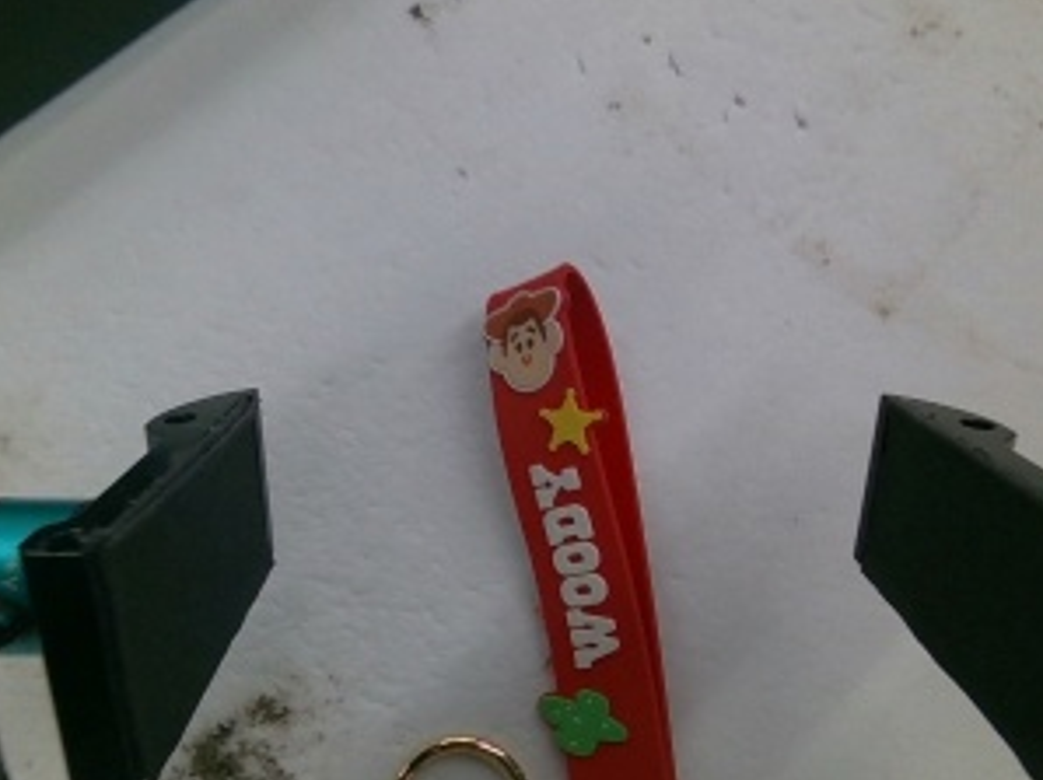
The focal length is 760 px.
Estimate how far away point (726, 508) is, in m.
0.139
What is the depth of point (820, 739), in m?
0.127
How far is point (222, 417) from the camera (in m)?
0.092
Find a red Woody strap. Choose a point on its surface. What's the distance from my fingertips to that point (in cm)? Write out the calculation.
Where the fingertips would meet: at (555, 445), depth ≈ 11.4 cm
Red Woody strap: at (554, 383), depth ≈ 12.6 cm
Forward = object depth - fingertip depth = 12.6 - 11.4 = 1.2 cm
Right of the fingertips ≈ 0.1 cm
Down from the fingertips ≈ -1.0 cm
Total distance = sqrt(forward^2 + right^2 + down^2) = sqrt(1.2^2 + 0.1^2 + (-1.0)^2) = 1.6 cm
